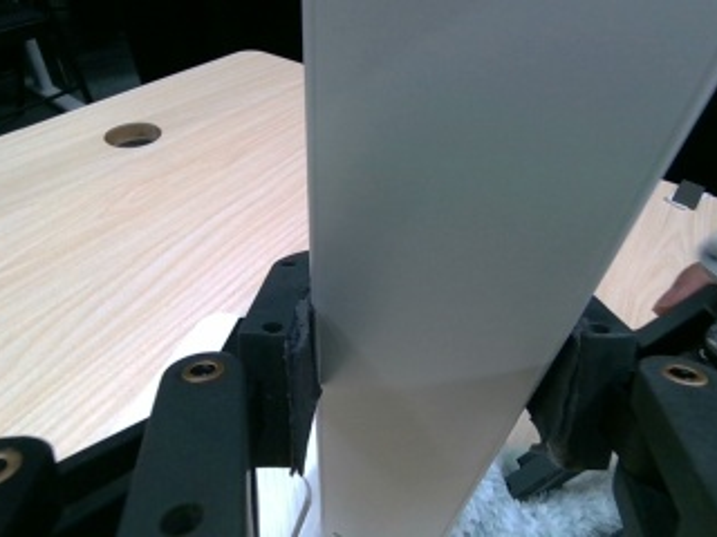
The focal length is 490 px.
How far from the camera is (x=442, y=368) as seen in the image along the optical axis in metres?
0.09

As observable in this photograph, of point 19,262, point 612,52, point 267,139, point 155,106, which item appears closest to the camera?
point 612,52

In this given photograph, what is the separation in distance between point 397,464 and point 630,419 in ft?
0.19

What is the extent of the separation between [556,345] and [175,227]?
1.069 ft

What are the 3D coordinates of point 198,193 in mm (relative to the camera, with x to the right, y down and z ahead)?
(-127, -60, 390)

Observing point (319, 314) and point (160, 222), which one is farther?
point (160, 222)

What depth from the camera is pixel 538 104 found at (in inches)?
2.14

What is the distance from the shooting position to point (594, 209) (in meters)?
0.06

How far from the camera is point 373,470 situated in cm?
11.9

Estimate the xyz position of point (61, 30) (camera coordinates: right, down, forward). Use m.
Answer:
(-0.861, -0.693, 1.429)

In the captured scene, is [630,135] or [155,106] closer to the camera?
[630,135]

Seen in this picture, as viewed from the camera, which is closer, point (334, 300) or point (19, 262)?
point (334, 300)

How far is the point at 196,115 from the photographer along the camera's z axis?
0.49 metres

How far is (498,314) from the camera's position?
0.250 ft

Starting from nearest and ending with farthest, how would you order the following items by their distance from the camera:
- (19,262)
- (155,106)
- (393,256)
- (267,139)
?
(393,256) → (19,262) → (267,139) → (155,106)

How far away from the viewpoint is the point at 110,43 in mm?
2345

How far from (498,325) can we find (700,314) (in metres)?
0.13

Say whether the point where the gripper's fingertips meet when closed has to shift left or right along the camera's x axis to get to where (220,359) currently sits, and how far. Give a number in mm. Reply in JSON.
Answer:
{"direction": "left", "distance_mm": 34}

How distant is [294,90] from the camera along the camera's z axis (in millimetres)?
550

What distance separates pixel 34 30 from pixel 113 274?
143.0cm

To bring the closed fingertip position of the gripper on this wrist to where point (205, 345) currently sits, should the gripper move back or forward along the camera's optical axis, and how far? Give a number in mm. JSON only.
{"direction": "forward", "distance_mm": 165}

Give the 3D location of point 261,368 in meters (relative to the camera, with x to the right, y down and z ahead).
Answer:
(-0.015, 0.015, 0.076)

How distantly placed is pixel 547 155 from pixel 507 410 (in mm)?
53

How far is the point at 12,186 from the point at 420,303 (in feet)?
1.37

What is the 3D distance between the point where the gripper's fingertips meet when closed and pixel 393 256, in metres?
0.04

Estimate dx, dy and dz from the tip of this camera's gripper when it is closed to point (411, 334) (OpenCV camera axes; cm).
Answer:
(-0.4, 0.4, -3.1)

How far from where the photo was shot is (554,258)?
0.223 ft
